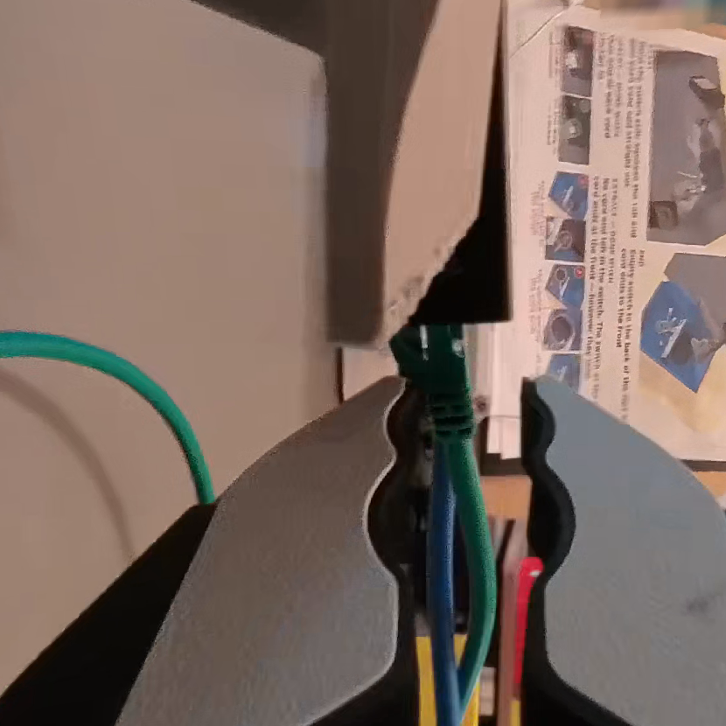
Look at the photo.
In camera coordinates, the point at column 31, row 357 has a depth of 8 inches.
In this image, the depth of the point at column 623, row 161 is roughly 18 inches.
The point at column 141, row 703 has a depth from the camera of 3 inches.
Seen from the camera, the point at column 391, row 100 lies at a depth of 3 inches.
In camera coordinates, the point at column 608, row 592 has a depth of 3 inches.
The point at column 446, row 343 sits 5 inches from the camera.
